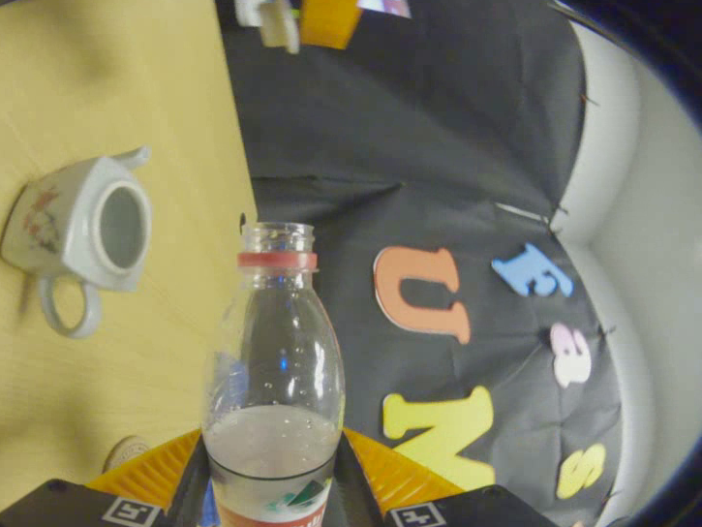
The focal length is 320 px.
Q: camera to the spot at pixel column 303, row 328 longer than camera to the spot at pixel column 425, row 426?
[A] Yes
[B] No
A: B
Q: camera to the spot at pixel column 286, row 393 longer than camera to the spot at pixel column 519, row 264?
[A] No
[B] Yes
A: A
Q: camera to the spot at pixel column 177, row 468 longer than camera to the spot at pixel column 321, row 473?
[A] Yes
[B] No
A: B
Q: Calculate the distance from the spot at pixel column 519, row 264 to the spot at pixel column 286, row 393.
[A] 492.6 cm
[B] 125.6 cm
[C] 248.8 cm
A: B
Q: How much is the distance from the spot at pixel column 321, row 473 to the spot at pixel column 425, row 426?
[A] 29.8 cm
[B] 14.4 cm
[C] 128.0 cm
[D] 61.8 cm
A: D
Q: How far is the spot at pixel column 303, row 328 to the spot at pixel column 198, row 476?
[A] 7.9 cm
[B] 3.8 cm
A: A
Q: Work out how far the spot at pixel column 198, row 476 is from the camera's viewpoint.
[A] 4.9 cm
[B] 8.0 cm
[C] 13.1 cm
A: B
